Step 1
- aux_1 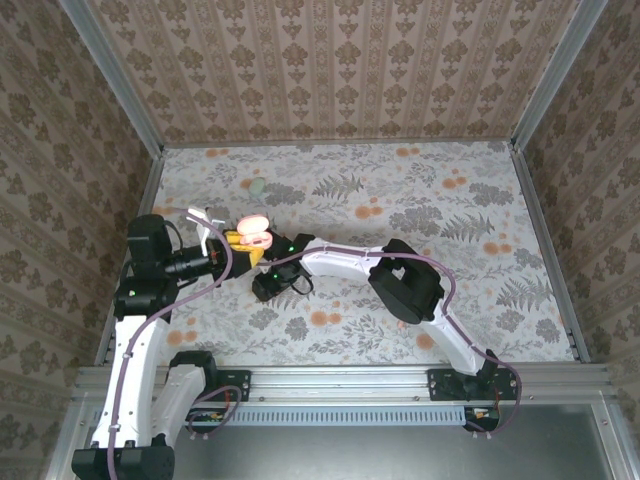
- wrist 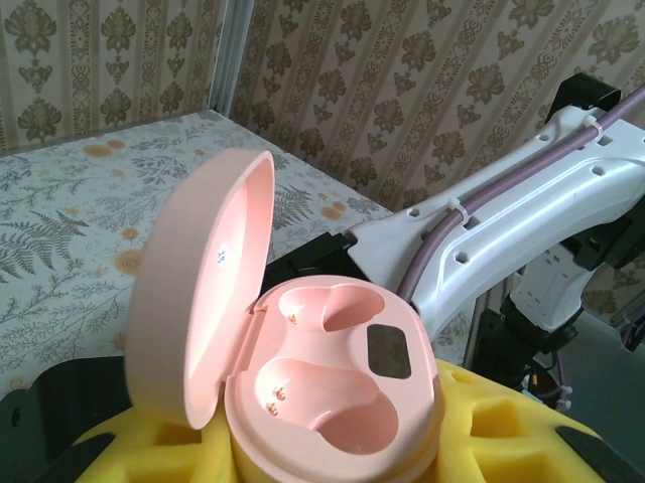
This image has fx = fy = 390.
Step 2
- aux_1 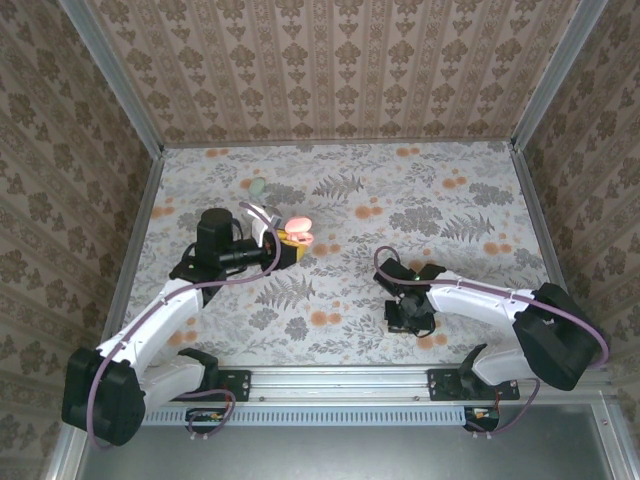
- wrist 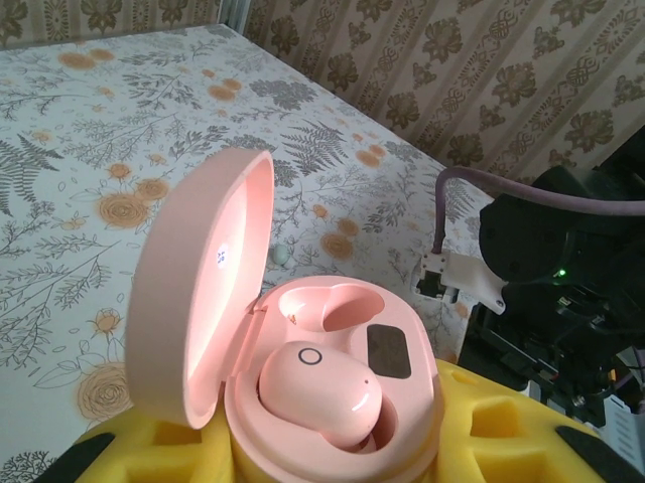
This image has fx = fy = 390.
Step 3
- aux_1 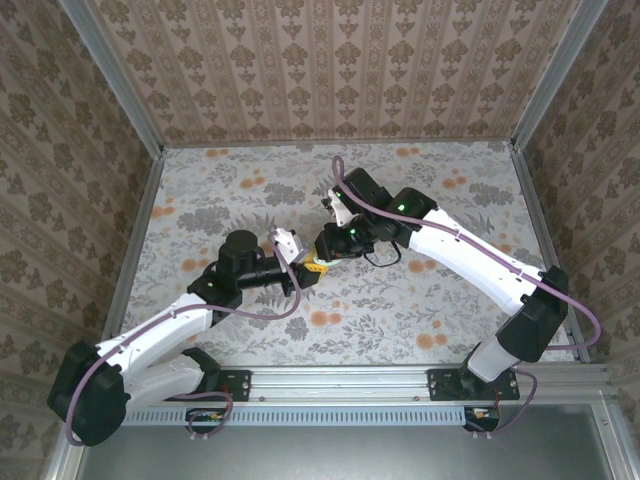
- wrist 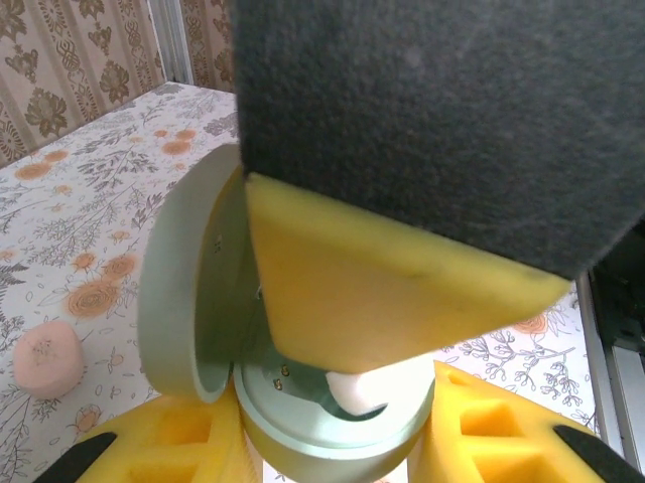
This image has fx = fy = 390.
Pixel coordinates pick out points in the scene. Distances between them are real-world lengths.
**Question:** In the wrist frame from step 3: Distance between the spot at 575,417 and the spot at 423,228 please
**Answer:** It comes to 0.343 m.

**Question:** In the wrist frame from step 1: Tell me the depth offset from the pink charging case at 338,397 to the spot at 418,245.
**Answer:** The spot at 418,245 is 0.116 m farther back.

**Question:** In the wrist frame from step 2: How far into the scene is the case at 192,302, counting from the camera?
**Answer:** Its depth is about 0.062 m.

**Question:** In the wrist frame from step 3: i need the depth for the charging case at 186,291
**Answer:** Approximately 0.051 m.

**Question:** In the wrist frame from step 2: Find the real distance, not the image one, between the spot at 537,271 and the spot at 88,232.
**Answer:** Somewhere around 0.345 m.

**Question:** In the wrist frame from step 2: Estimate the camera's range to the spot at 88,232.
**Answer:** Roughly 0.335 m.

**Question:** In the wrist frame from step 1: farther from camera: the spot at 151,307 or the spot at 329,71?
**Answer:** The spot at 329,71 is the more distant one.

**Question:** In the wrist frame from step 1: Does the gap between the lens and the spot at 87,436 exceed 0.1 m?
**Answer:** No

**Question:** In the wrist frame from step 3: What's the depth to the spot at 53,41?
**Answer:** 0.570 m, roughly.

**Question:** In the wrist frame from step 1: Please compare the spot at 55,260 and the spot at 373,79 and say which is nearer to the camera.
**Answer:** The spot at 55,260, it seems.

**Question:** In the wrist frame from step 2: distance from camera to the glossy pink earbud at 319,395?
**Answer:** Approximately 0.070 m.

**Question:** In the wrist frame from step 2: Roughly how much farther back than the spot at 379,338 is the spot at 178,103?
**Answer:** The gap is 0.429 m.

